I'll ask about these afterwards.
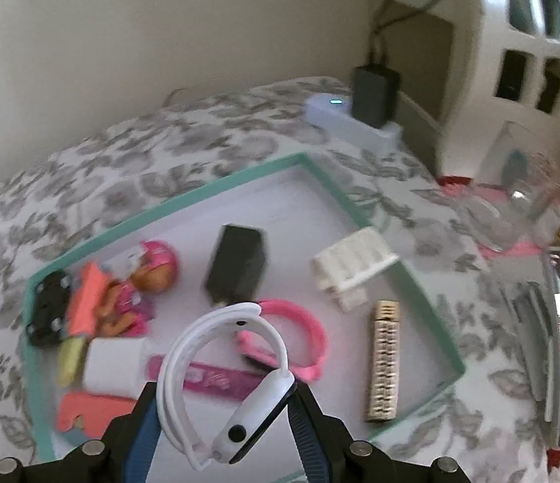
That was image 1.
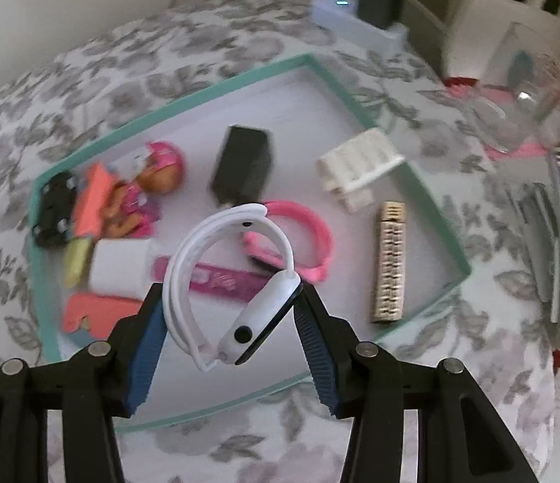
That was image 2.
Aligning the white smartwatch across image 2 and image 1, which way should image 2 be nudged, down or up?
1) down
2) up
1
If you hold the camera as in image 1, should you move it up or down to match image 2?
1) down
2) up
1
